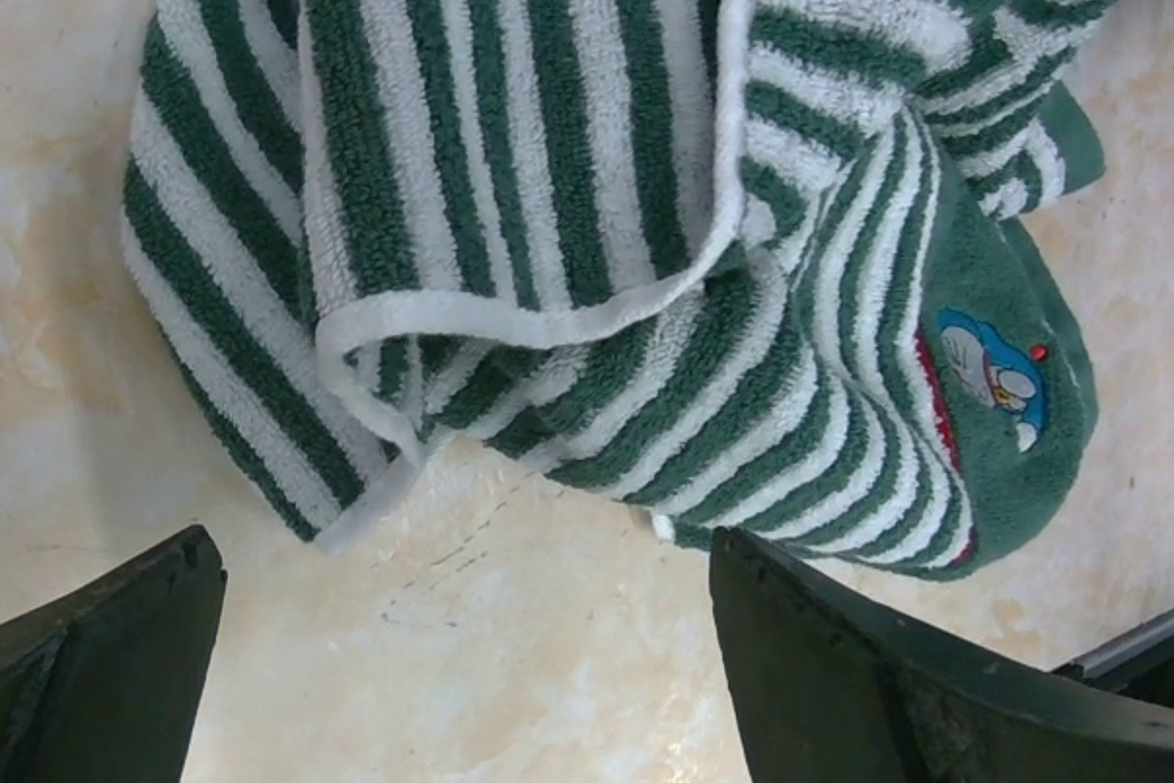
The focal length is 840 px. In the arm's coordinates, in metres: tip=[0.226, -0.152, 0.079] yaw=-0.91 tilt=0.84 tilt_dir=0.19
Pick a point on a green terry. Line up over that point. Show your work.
Green terry: pixel (585, 221)
Where the gripper would land: (389, 510)
Offset right in the image ≈ 0.021 m
Offset up in the image ≈ 0.058 m
Image right, in the arm's axes = (cos(yaw), sin(yaw)) = (cos(-0.91), sin(-0.91)) = (0.614, -0.790)
Image up, in the arm's axes = (-sin(yaw), cos(yaw)) = (0.790, 0.614)
Move = offset right * image right + offset up * image up = 0.021 * (0.614, -0.790) + 0.058 * (0.790, 0.614) = (0.059, 0.019) m
New position = tip + move = (0.226, -0.152) + (0.059, 0.019) = (0.285, -0.133) m
Length of the move = sqrt(0.059^2 + 0.019^2) = 0.062 m
Lined up before the move (within 0.02 m)? 0.062 >= 0.02, so no
